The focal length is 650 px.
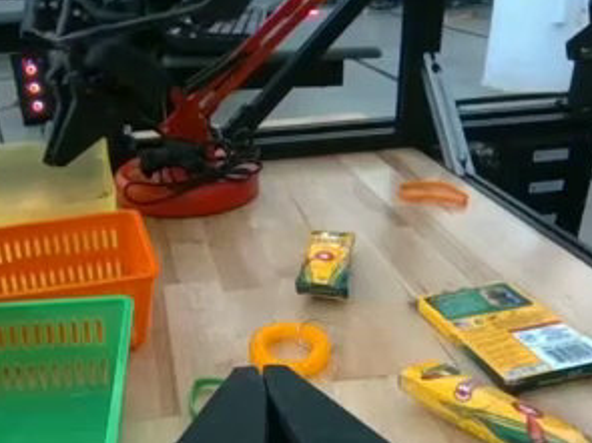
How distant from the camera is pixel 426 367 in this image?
0.35 meters

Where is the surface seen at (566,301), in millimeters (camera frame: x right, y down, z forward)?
(182, 56, 469)

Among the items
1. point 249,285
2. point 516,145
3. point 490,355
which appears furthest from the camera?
point 516,145

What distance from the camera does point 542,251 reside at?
540 mm

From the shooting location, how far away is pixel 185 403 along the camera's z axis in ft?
1.16

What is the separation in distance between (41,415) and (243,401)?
29.7cm

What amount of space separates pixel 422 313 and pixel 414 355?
47mm

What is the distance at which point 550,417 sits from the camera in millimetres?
321

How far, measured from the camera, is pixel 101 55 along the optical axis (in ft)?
1.58

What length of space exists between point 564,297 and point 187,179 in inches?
12.80

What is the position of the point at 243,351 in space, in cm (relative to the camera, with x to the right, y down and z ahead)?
(-3.3, 8.2, 40.3)

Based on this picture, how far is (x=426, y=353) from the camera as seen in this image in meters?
0.41

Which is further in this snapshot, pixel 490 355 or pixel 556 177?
pixel 556 177

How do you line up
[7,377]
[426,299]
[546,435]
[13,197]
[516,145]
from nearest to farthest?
[546,435]
[7,377]
[426,299]
[13,197]
[516,145]

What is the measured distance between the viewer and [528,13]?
12.340 feet

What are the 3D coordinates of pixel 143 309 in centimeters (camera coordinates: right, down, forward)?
(-9.4, 5.4, 39.0)

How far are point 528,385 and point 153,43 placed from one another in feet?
1.27

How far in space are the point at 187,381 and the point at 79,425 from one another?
69 millimetres

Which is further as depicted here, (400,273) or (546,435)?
(400,273)

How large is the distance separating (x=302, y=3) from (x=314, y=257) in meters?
0.29

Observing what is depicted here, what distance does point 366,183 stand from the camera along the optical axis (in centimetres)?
69.3

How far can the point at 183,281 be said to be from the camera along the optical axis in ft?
1.60
